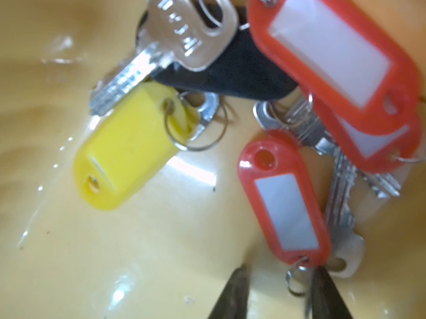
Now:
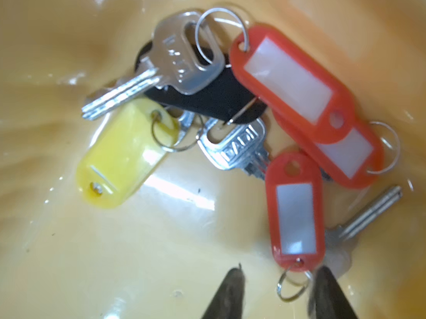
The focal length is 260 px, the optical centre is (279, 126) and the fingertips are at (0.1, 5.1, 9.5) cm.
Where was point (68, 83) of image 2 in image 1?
[54, 61]
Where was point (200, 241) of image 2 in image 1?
[213, 246]
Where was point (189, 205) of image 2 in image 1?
[201, 205]
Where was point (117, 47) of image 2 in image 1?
[109, 11]
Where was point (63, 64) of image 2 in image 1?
[47, 36]
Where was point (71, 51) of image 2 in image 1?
[55, 19]
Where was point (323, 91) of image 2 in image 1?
[377, 62]
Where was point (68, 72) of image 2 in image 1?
[53, 46]
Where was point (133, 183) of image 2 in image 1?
[135, 181]
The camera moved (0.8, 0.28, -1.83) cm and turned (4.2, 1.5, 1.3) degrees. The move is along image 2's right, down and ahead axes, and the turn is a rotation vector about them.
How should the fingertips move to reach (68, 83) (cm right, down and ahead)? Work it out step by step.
Same point in image 1: (54, 61)
Lens distortion: small
Corrected for the turn = (54, 61) rotated by (-4.2, -1.5, -1.3) degrees = (44, 85)
Disparity in x = 44 - 68 = -24 px
Pixels from centre = 44 - 279 = -235 px
Depth = (focal length * move right - pixels from centre * move ahead) / disparity = (260 * 0.8 - (-235) * (-1.83)) / (-24) = (208 - 430.05) / (-24) = -222.05 / (-24) = 9.3 cm
Right of the camera = (x - centre x) * depth / focal length = (68 - 279) * 9.3 / 260 = -7.5 cm
Down from the camera = (y - centre y) * depth / focal length = (83 - 126) * 9.3 / 260 = -1.5 cm
From the fingertips = (right, down, depth) - fingertips = (-7.5, -1.5, 9.3) - (0.1, 5.1, 9.5) = (-7.6, -6.6, -0.2) cm
Between the fingers? no
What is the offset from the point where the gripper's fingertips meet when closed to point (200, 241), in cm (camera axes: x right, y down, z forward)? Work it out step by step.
Same point in image 1: (213, 246)
Lens distortion: small
Corrected for the turn = (213, 246) rotated by (-4.2, -1.5, -1.3) degrees = (206, 273)
Disparity in y = 273 - 241 = 32 px
Pixels from centre = 273 - 126 = 147 px
Depth = (focal length * move down - pixels from centre * move ahead) / disparity = (260 * 0.28 - 147 * (-1.83)) / 32 = (72.8 - (-269.01)) / 32 = 341.81 / 32 = 10.7 cm
Right of the camera: about -3.2 cm
Down from the camera: about 4.4 cm
From the fingertips = (right, down, depth) - fingertips = (-3.2, 4.4, 10.7) - (0.1, 5.1, 9.5) = (-3.3, -0.7, 1.2) cm
Between the fingers? maybe
